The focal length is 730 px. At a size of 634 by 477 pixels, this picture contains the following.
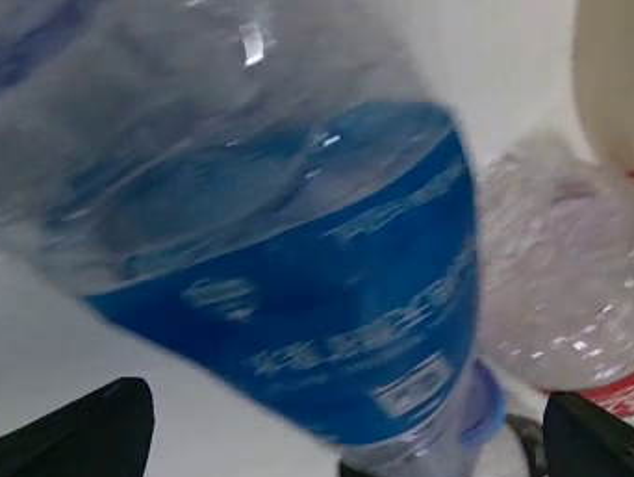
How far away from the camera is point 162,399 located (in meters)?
0.209

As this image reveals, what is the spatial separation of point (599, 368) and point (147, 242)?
0.141 m

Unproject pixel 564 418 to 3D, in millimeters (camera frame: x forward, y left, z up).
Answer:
(127, -45, -33)

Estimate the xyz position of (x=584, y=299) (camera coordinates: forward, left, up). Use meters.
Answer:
(0.190, -0.072, -0.016)

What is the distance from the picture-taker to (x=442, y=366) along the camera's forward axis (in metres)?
0.142

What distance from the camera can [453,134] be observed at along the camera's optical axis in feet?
0.367

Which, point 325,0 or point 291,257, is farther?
point 325,0

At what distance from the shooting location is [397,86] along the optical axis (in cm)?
17.9

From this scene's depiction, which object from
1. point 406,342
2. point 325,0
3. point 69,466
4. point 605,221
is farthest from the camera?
point 605,221

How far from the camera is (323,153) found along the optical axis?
0.111 metres

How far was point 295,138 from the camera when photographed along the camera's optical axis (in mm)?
113

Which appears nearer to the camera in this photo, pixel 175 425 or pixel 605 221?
pixel 605 221

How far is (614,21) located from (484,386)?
0.117 meters

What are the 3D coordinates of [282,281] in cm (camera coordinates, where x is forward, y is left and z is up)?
(11.7, 0.5, -0.7)

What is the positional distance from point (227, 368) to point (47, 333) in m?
0.062

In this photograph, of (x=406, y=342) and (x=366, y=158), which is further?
(x=406, y=342)

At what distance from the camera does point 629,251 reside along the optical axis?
190 millimetres

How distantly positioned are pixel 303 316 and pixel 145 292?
27mm

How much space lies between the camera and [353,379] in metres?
0.135

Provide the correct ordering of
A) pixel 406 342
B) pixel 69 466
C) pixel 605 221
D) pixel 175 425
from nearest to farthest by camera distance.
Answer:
pixel 69 466, pixel 406 342, pixel 605 221, pixel 175 425

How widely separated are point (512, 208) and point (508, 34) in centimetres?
4.9

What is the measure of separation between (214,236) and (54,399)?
9.8 centimetres

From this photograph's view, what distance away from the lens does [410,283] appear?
4.81 inches
